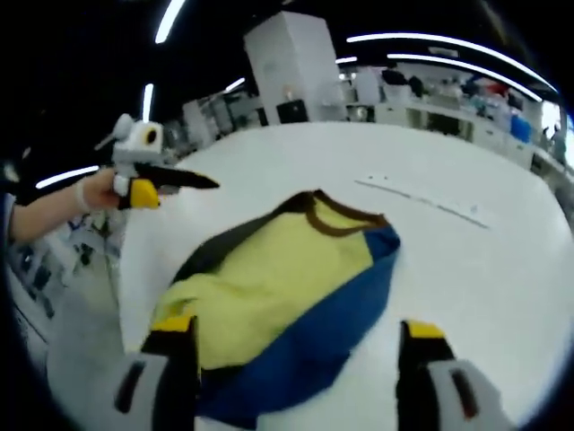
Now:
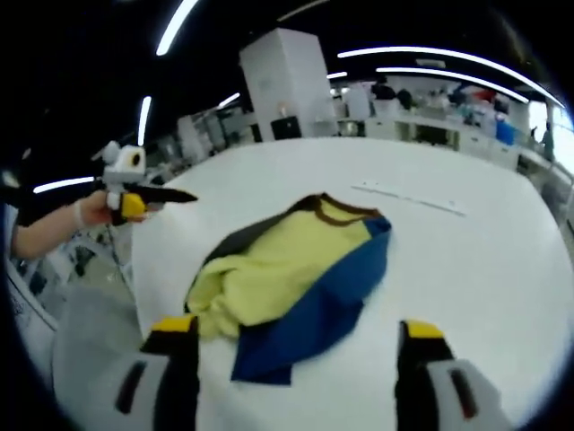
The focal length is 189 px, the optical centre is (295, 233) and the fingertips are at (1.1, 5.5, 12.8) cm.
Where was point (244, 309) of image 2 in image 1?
[207, 348]
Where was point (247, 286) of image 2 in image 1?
[215, 317]
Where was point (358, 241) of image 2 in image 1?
[356, 263]
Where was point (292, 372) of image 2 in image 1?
[259, 421]
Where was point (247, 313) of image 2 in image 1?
[211, 354]
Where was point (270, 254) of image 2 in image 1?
[247, 273]
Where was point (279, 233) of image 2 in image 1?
[260, 242]
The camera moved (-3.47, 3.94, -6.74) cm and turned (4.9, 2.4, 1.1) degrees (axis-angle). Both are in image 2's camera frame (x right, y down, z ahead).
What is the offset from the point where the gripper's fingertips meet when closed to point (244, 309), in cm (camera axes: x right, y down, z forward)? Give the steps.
Same point in image 1: (207, 348)
Lens distortion: too large to triangulate
Depth by eye: about 18.7 cm
Right of the camera: about -5.5 cm
Down from the camera: about 8.2 cm
Offset = (right, down, depth) - fingertips = (-5.5, 8.2, 18.7) - (1.1, 5.5, 12.8) = (-6.6, 2.7, 5.9) cm
Would closing now pinch that exact spot? no
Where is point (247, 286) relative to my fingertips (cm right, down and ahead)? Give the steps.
Same point in image 1: (215, 317)
Lens distortion: too large to triangulate
Depth by eye: about 20.8 cm
Right of the camera: about -5.5 cm
Down from the camera: about 6.2 cm
Offset = (right, down, depth) - fingertips = (-5.5, 6.2, 20.8) - (1.1, 5.5, 12.8) = (-6.6, 0.7, 8.0) cm
Would closing now pinch that exact spot? no
